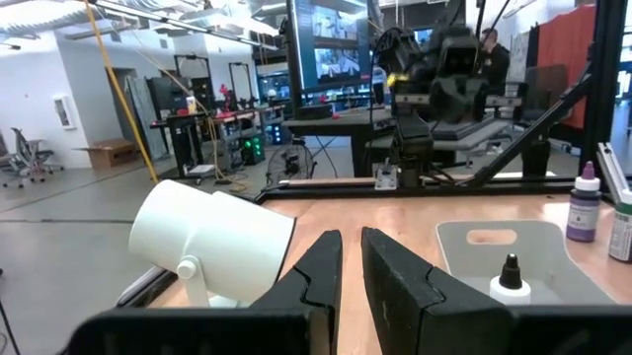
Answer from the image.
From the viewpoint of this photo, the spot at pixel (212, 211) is 0.32 m away.
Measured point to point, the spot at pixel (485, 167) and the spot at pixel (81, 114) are 5.76 m apart.
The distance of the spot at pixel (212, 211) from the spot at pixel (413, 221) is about 0.42 m.
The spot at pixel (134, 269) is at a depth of 2.08 m.
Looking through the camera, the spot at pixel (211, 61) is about 4.91 m away.
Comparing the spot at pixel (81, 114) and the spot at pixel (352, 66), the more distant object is the spot at pixel (81, 114).
